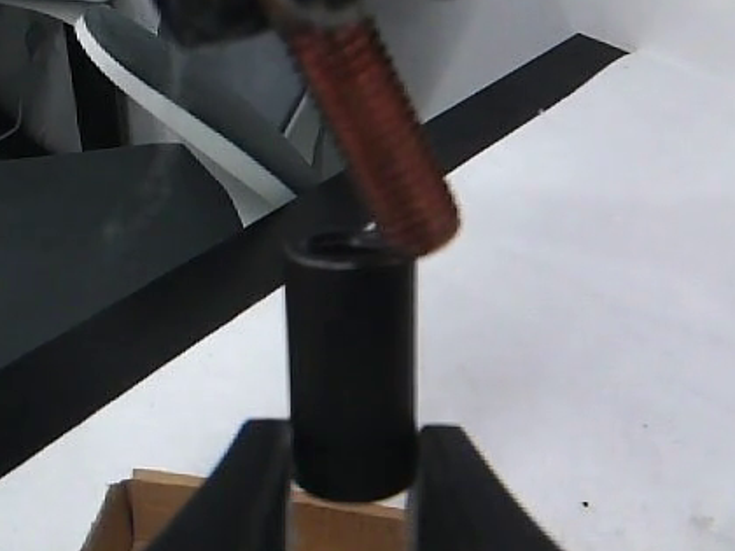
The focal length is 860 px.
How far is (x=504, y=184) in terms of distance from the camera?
61.5 centimetres

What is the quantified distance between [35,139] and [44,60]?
0.671 ft

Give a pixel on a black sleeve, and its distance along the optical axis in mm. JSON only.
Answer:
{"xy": [354, 373], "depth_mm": 107}

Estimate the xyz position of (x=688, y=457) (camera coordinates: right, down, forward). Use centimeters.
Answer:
(16.2, 9.2, 44.6)

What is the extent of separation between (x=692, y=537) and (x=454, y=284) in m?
0.19

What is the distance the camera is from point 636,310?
52.5 cm

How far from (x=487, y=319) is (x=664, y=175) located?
0.21 metres

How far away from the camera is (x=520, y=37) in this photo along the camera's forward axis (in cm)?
84.1

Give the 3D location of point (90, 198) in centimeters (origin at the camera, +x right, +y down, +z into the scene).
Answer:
(-32.0, -8.9, 98.9)

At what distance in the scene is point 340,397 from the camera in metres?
0.11

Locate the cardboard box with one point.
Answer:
(160, 518)

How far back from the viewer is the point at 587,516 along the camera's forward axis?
1.365 ft

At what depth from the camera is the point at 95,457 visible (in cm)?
41.9

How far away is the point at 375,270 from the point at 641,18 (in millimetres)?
734

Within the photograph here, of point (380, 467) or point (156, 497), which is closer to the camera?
point (380, 467)

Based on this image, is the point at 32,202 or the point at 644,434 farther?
the point at 32,202

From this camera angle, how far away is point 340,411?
0.354ft

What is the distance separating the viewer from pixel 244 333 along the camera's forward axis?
0.49 m

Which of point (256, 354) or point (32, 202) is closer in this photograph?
point (256, 354)
